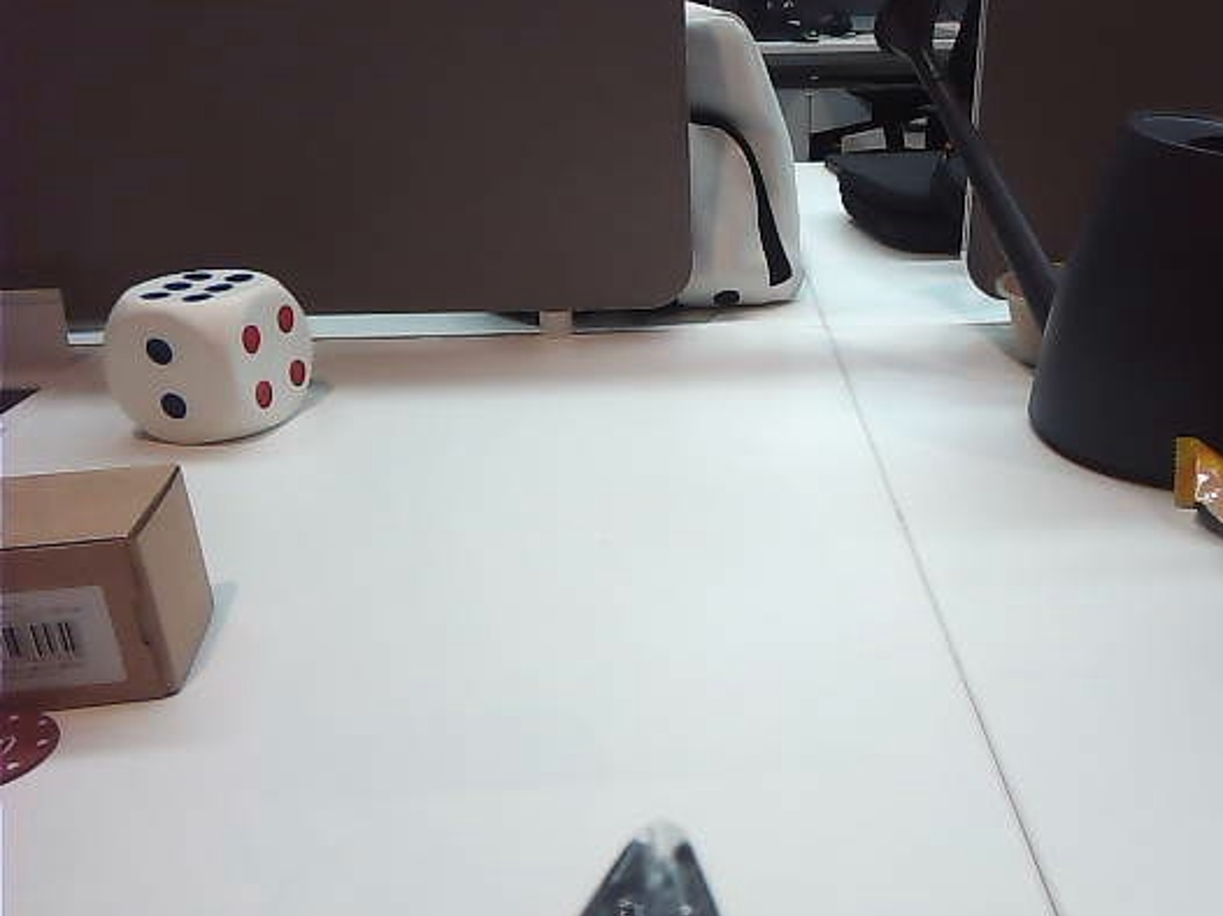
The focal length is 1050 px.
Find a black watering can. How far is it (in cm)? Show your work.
Position in the image: (1149, 361)
Opposite edges: (1032, 423), (1172, 114)
Size in the image = sqrt((1172 - 1032)^2 + (423 - 114)^2) = 339 px
True size: about 17.9 cm
Distance = focal length * true size / size in the image = 1050 * 17.9 / 339 = 55.4 cm
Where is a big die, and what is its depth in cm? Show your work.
Position in the image: (203, 345)
Opposite edges: (208, 270), (208, 440)
Size in the image = 440 - 270 = 170 px
True size: about 10.0 cm
Distance = focal length * true size / size in the image = 1050 * 10.0 / 170 = 61.8 cm
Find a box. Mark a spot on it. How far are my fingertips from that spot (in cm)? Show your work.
Where the fingertips would meet: at (658, 845), depth: about 9.6 cm
Box: at (105, 594), depth: about 37.3 cm
Forward = object depth - fingertip depth = 37.3 - 9.6 = 27.7 cm
Right of the fingertips: about -22.0 cm
Down from the fingertips: about 1.9 cm
Distance = sqrt(forward^2 + right^2 + down^2) = sqrt(27.7^2 + (-22.0)^2 + 1.9^2) = 35.4 cm
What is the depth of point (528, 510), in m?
0.526
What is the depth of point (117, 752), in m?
0.365
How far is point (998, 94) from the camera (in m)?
0.720
